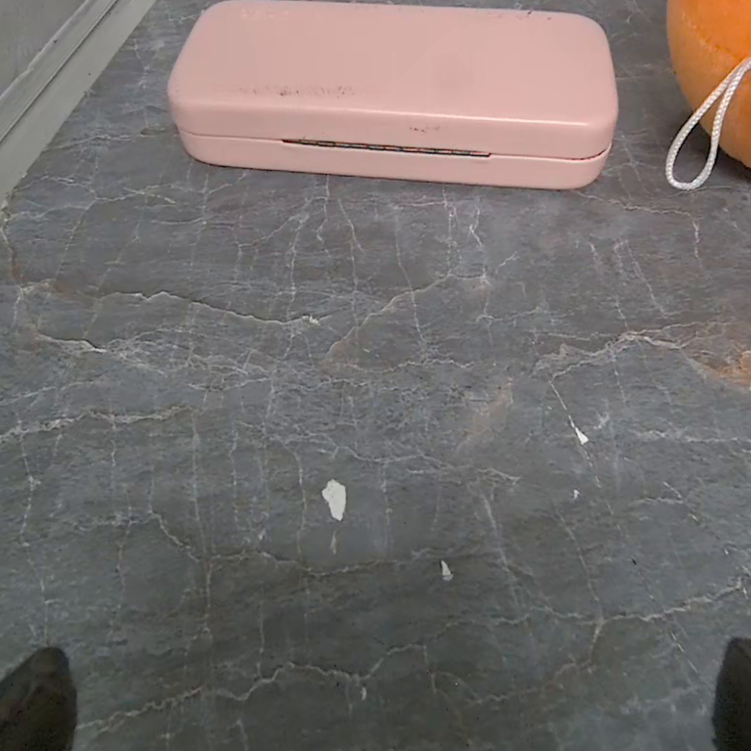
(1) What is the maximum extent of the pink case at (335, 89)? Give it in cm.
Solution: 16
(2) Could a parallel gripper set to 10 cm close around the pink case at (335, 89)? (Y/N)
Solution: Y
